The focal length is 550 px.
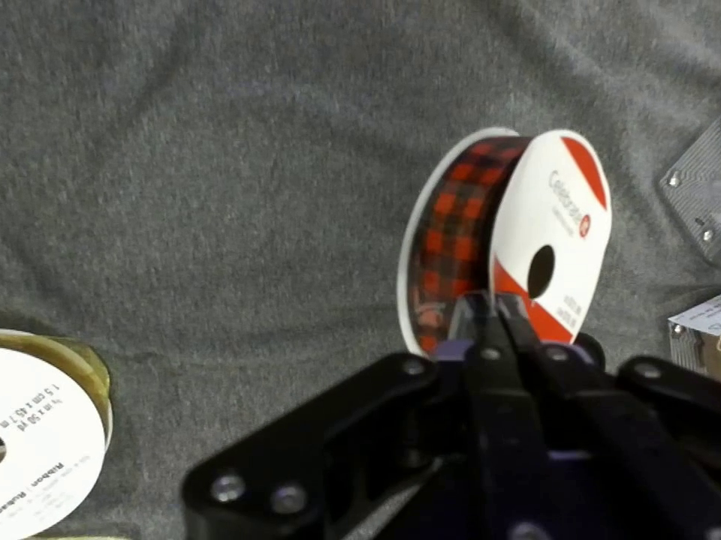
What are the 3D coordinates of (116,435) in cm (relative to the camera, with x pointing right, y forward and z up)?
(-12.4, 28.8, -8.4)

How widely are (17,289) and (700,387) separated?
270mm

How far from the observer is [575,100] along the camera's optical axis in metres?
0.312

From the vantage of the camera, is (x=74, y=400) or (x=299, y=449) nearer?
(x=299, y=449)

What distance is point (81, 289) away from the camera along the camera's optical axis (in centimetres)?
26.7

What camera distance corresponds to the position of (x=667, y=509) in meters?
0.071

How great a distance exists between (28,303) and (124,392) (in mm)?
61

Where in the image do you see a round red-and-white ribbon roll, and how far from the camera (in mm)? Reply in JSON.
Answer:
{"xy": [517, 232], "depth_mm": 171}

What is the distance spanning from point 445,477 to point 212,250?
212 mm

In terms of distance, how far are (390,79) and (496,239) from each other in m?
0.149

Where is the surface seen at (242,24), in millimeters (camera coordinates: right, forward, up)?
(-54, 258, 113)

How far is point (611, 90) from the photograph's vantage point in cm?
31.6

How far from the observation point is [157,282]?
276 mm

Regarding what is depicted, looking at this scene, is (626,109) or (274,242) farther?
(626,109)

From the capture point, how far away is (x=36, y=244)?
0.258 metres

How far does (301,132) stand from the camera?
0.907 ft

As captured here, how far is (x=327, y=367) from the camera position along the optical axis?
0.311 meters

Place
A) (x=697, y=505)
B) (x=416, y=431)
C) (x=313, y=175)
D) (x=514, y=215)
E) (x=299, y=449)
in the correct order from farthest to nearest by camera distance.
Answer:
(x=313, y=175) → (x=514, y=215) → (x=416, y=431) → (x=299, y=449) → (x=697, y=505)
